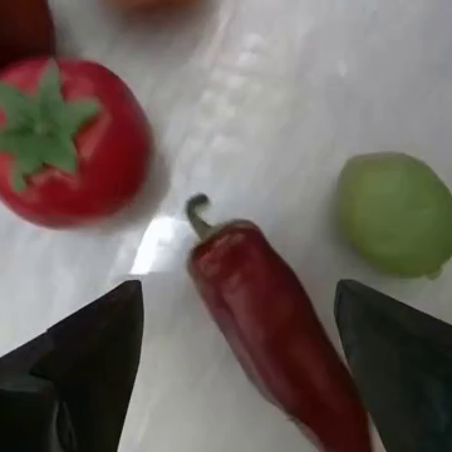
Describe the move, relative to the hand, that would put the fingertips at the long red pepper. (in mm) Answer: right by 17, down by 34, forward by 50
